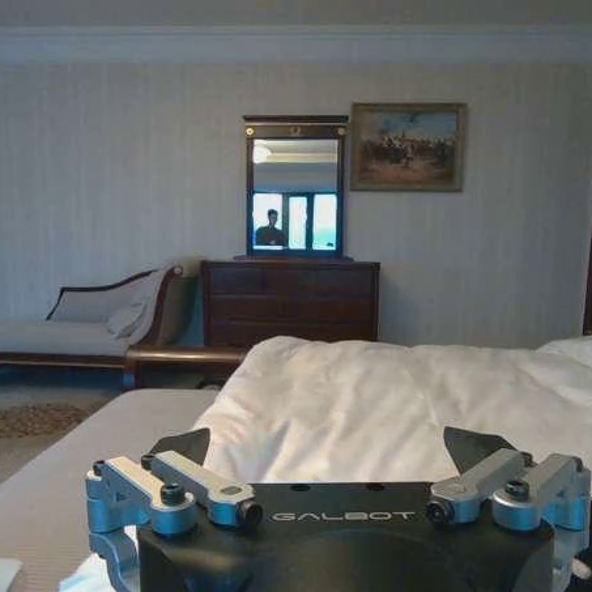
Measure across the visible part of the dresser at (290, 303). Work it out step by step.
Actual span ≈ 112.6 cm
Edges: (204, 303), (378, 303)
Span in the image = 378 − 204 = 174 px
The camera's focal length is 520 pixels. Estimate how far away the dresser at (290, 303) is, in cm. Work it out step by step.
Depth = focal length × actual span ÷ span in the image = 520 × 112.6 ÷ 174 = 336.5 cm
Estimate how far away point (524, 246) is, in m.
3.70
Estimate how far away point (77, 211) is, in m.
3.80
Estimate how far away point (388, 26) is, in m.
3.49
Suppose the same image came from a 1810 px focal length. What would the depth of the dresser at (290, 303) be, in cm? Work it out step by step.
Depth = focal length × actual span ÷ span in the image = 1810 × 112.6 ÷ 174 = 1171.3 cm
